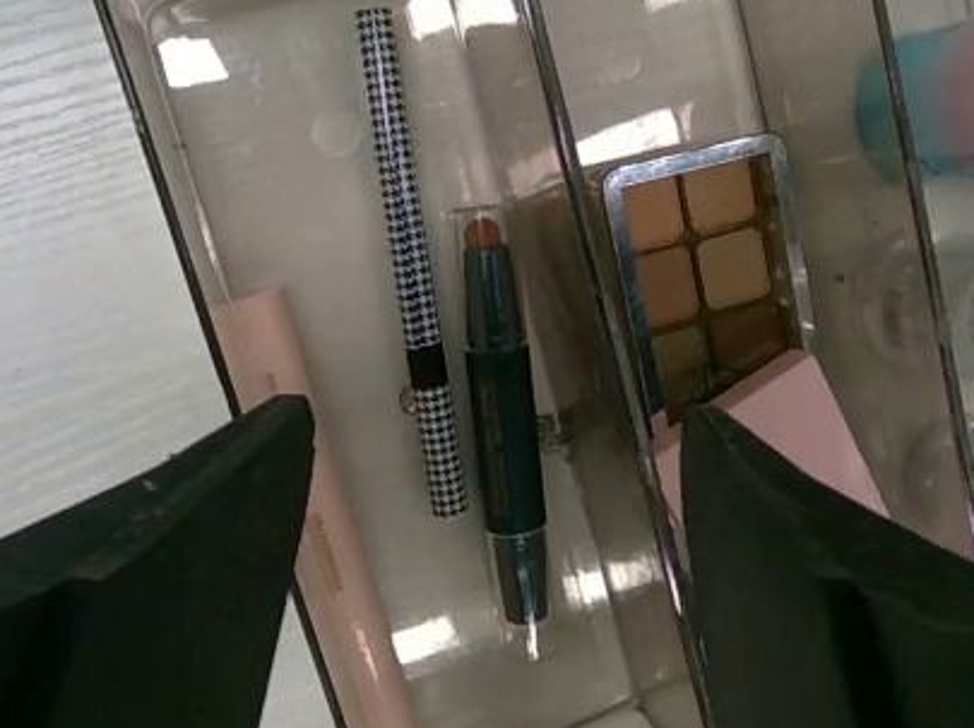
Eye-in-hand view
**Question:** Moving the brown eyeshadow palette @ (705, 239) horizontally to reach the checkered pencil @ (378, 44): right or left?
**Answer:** left

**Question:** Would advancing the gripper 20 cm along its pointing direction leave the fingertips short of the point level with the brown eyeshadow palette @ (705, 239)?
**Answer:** No

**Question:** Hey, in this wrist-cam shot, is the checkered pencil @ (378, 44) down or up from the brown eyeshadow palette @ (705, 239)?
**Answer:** up

